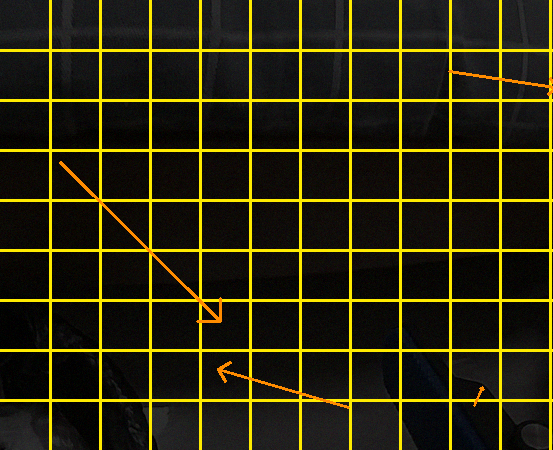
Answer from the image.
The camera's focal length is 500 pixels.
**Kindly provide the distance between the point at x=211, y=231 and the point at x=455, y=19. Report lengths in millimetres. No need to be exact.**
180

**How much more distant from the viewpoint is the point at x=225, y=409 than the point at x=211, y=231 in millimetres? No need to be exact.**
266

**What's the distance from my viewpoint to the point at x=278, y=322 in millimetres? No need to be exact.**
624

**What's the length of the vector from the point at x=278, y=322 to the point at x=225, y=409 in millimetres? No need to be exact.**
130

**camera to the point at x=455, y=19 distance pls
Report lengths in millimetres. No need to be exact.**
181

